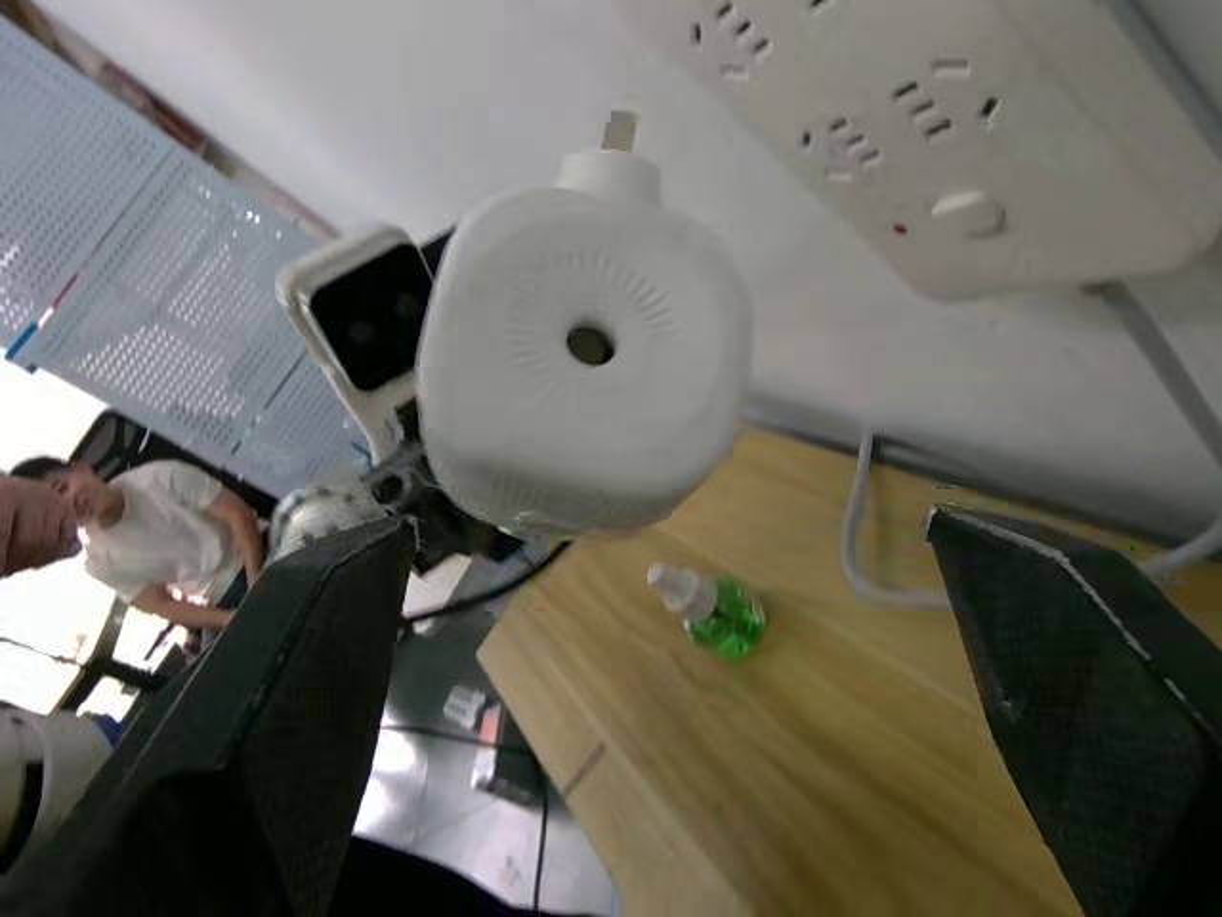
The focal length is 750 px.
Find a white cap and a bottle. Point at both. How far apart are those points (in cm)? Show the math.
White cap: pixel (690, 597), depth ≈ 41.7 cm
Bottle: pixel (722, 619), depth ≈ 43.3 cm
Difference in the image plane ≈ 2.6 cm
Depth difference = 43.3 - 41.7 = 1.6 cm
Total distance = sqrt(difference in the image plane^2 + depth difference^2) = sqrt(2.6^2 + 1.6^2) = 3.1 cm
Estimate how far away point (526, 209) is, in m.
0.120
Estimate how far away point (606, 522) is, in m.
0.123
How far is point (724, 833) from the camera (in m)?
0.384
